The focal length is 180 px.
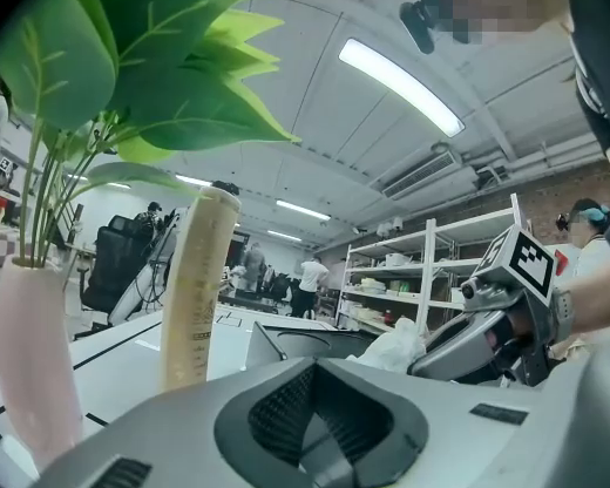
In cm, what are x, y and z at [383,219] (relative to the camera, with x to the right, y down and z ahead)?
(189.3, -61.9, 410.0)

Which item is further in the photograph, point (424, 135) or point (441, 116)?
point (424, 135)

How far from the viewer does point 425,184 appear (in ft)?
7.439

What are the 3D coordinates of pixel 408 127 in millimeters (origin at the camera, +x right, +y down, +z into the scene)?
(1221, -1463, 1780)

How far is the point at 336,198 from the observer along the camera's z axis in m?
4.000

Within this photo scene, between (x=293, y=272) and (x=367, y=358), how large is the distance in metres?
5.407

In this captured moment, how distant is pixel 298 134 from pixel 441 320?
10.904 ft

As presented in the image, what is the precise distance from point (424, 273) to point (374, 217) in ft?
9.051

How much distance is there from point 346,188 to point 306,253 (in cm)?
280.1

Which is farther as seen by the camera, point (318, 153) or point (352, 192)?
point (352, 192)

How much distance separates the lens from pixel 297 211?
482.3cm

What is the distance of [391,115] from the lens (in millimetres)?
1725

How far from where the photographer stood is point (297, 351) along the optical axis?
20.3 centimetres

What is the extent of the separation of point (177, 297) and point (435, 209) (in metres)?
3.385

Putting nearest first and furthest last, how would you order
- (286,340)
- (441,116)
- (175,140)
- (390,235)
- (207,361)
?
(175,140), (207,361), (286,340), (441,116), (390,235)

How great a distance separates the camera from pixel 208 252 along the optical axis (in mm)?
156

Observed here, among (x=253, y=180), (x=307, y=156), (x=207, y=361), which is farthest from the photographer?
(x=253, y=180)

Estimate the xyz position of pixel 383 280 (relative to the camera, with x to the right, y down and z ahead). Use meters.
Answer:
(1.542, 0.716, 3.246)

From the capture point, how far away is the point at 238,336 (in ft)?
1.301

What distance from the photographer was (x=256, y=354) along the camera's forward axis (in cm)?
22.6

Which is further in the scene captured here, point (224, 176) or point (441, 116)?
point (224, 176)

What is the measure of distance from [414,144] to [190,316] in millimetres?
2798

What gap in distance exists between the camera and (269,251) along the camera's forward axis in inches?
216.25
